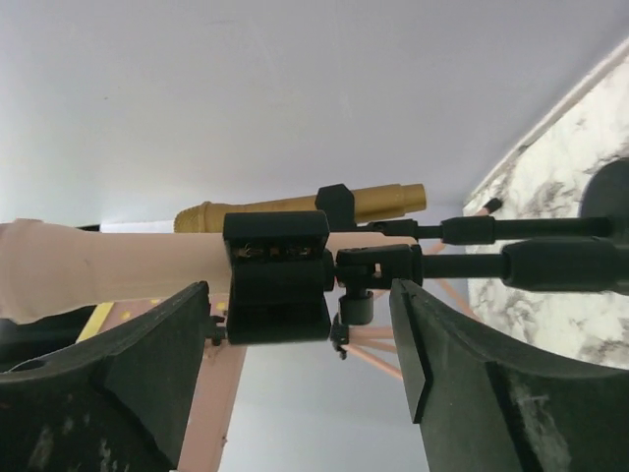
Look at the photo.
**how far between point 383,132 and point 172,213
I need it in meters.**
0.618 m

**Point 304,28 from point 245,210, distance? I need it in meters.**
0.160 m

**Report the depth value at point 355,314. I need it in meters.**
0.187 m

**From this vantage point, how far off is point 383,132? I need it in meters.**
0.510 m

